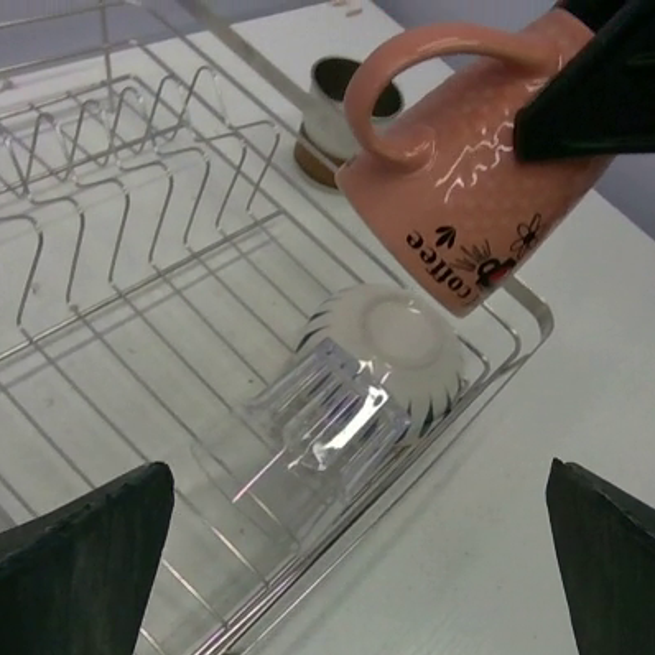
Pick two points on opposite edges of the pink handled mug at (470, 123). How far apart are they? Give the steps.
Physical size ≈ 7.9 cm
Opposite edges: (389, 41), (565, 218)
Apparent size = √((565 - 389)² + (218 - 41)²) = 250 px
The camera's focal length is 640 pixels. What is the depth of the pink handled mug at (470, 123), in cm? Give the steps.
Distance = focal length × physical size / apparent size = 640 × 7.9 / 250 = 20.2 cm
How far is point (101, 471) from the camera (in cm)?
36.4
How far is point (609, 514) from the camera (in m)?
0.108
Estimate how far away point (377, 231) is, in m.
0.204
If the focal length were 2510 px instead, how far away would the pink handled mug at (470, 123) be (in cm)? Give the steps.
Distance = focal length × physical size / apparent size = 2510 × 7.9 / 250 = 79.3 cm
